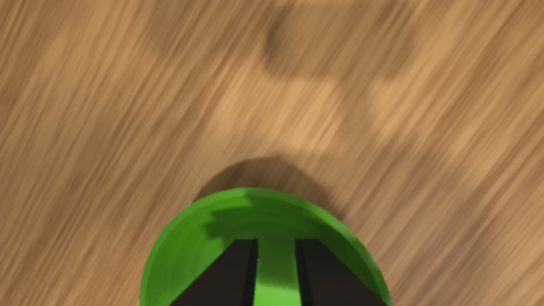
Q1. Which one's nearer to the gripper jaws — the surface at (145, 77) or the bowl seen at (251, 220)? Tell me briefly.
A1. The bowl seen at (251, 220) is closer.

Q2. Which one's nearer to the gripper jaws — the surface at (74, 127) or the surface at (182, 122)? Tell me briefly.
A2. The surface at (182, 122) is closer.

